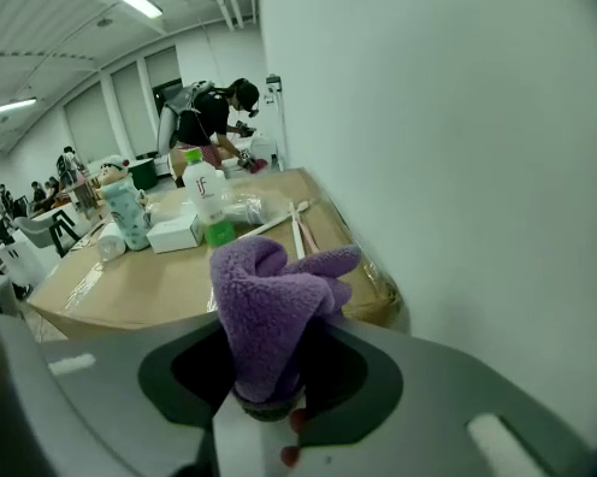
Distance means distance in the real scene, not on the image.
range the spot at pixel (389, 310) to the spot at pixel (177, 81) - 428.3 cm
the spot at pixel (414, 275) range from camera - 18.8 cm
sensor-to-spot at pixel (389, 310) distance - 22.0 cm
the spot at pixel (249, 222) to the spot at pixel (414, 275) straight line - 30.8 cm
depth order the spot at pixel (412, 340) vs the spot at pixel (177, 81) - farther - The spot at pixel (177, 81)
